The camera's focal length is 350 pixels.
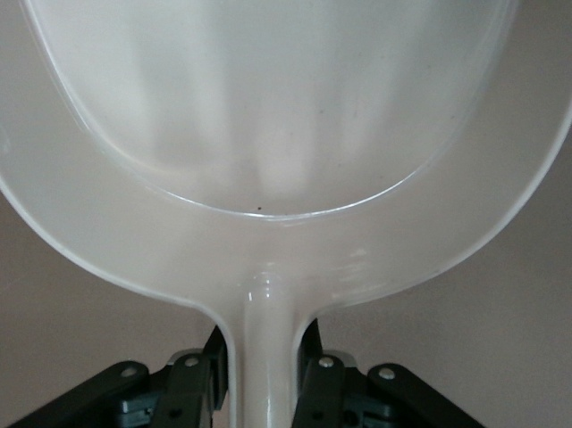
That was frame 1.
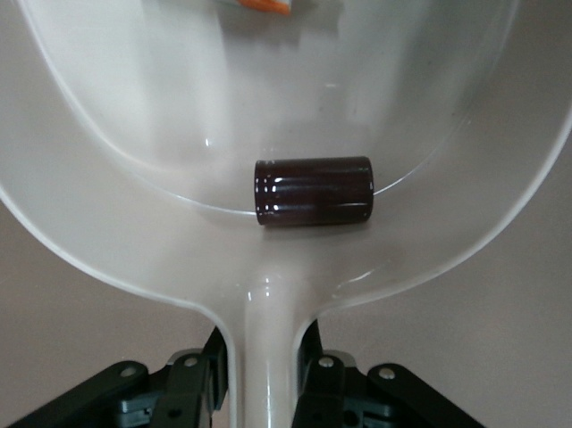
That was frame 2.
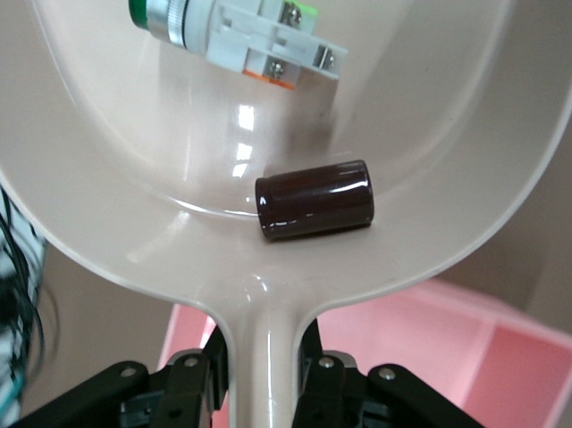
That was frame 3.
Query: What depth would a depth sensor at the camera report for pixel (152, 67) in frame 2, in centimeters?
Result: ~16 centimeters
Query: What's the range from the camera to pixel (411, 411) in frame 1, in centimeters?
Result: ~9 centimeters
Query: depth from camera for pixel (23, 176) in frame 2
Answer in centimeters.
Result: ~13 centimeters
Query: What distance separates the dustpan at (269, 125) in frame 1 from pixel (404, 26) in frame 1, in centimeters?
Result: ~8 centimeters
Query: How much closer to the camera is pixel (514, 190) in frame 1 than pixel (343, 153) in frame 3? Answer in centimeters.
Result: 4 centimeters
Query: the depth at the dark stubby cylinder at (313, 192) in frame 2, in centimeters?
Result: ~16 centimeters
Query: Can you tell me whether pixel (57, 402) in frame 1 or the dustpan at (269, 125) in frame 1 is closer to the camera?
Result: Pixel (57, 402) in frame 1
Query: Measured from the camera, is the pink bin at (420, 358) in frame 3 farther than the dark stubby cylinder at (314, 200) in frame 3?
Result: Yep
